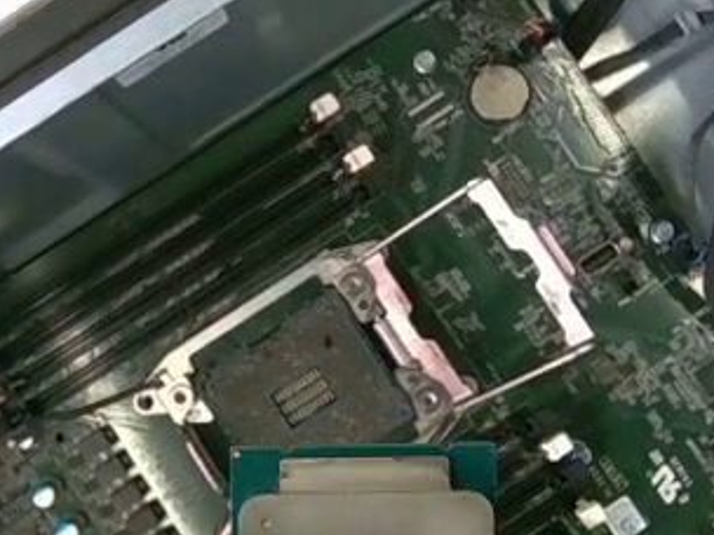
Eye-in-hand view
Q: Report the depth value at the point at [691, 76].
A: 344 millimetres
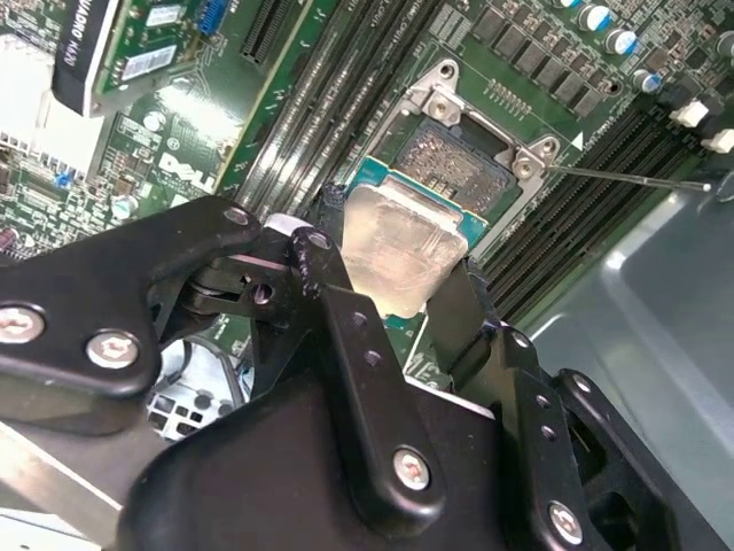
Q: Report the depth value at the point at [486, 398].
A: 103 millimetres
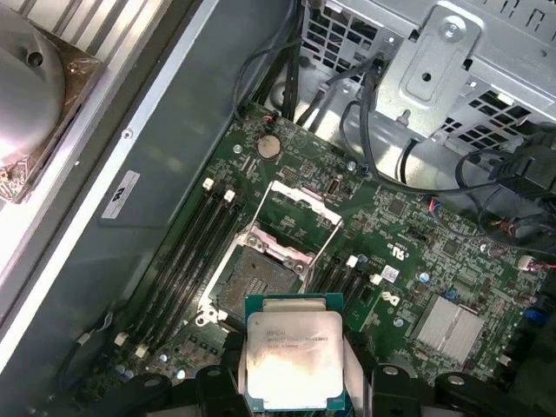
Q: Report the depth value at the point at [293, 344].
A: 154 millimetres
